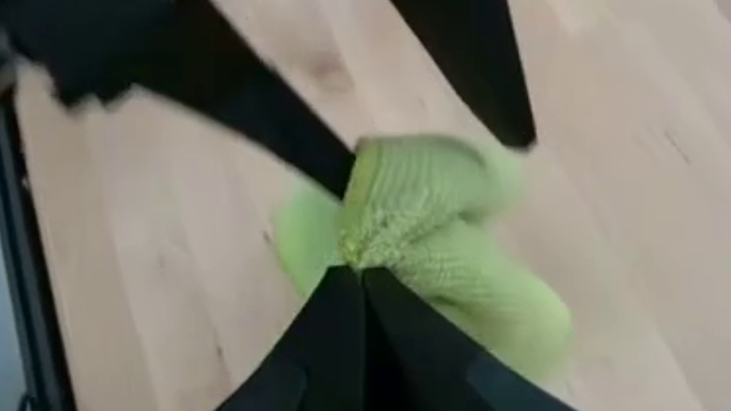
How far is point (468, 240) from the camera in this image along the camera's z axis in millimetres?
135

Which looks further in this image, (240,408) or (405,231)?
(405,231)

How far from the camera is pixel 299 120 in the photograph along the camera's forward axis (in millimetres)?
124

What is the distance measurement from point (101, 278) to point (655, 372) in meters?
0.333

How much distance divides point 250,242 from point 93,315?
11.1cm

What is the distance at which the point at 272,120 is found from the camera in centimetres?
12.1

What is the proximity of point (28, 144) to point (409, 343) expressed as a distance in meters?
0.445

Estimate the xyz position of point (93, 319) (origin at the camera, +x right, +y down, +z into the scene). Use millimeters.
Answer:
(-174, 73, 396)

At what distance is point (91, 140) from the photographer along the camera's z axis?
43.7 cm

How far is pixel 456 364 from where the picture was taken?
0.073 metres

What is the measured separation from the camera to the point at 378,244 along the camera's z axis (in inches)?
4.63

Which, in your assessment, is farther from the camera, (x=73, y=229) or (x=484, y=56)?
(x=73, y=229)

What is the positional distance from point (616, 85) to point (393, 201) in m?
0.339

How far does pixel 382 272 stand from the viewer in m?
0.105

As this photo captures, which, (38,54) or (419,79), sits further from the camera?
(419,79)

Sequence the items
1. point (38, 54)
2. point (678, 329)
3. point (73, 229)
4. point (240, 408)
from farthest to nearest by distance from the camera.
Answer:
point (73, 229), point (678, 329), point (38, 54), point (240, 408)

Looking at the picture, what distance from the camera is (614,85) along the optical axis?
41.9 cm

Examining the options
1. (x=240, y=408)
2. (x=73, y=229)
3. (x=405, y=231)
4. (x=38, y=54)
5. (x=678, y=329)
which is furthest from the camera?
(x=73, y=229)

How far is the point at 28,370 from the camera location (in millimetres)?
384

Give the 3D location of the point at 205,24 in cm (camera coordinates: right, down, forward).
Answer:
(-2.8, -3.1, 10.7)

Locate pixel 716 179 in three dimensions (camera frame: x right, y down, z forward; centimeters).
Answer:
(20.5, -1.5, 39.5)

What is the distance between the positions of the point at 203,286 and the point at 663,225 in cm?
27.7

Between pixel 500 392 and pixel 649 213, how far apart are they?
359 mm
